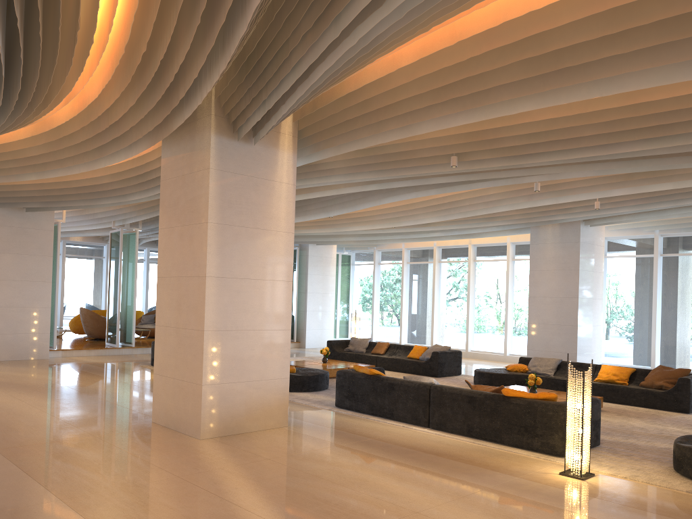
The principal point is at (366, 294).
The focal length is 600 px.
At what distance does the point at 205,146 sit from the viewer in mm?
6988

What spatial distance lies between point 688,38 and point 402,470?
445cm

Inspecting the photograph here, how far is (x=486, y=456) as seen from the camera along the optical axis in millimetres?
6534

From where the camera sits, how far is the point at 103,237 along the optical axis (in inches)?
873

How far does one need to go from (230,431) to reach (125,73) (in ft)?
13.7

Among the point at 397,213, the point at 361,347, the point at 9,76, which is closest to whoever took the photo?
the point at 9,76

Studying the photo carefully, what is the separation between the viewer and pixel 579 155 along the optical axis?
738 centimetres

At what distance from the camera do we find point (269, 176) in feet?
24.6

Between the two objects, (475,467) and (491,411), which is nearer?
(475,467)

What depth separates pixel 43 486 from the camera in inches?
199

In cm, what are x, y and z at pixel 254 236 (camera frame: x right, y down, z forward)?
(-138, -70, 734)

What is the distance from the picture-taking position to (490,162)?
26.4ft

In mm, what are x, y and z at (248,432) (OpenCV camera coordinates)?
(-1447, 1687, 7322)

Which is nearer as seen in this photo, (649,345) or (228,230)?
(228,230)

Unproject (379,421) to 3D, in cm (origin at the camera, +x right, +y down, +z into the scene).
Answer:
(17, 175, 825)

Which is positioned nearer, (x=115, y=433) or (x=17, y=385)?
(x=115, y=433)

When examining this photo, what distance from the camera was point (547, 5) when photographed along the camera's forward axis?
4.73 meters

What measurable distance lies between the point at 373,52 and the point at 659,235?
11.8m

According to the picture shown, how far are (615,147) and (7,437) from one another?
25.4 ft

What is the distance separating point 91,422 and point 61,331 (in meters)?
16.1

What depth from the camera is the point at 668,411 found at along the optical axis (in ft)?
32.1

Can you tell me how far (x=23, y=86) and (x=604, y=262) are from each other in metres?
13.5

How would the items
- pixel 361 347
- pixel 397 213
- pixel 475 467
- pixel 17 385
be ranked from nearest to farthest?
pixel 475 467 → pixel 17 385 → pixel 397 213 → pixel 361 347
